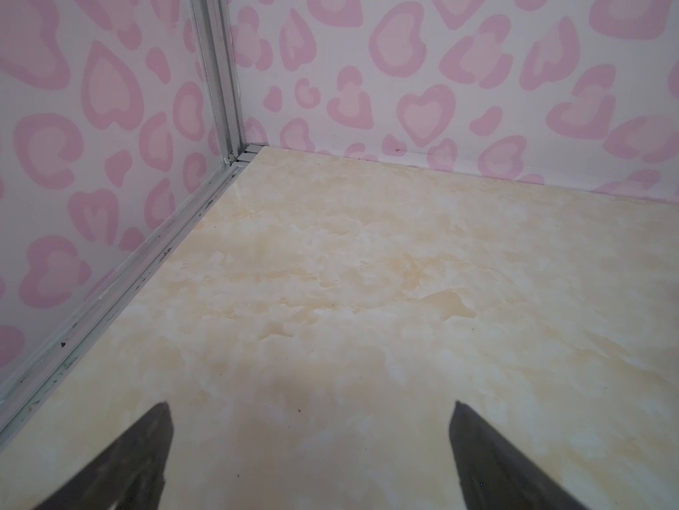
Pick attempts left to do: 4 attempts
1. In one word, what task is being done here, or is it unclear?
Unclear
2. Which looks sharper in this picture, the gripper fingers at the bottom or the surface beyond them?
The surface beyond looks sharper, while the gripper fingers are blurry.
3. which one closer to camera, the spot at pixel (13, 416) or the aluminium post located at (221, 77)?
The spot at pixel (13, 416)
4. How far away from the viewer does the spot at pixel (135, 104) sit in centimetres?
Around 29.8 centimetres
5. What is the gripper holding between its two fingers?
Nothing, it's empty
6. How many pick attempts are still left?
4 attempts
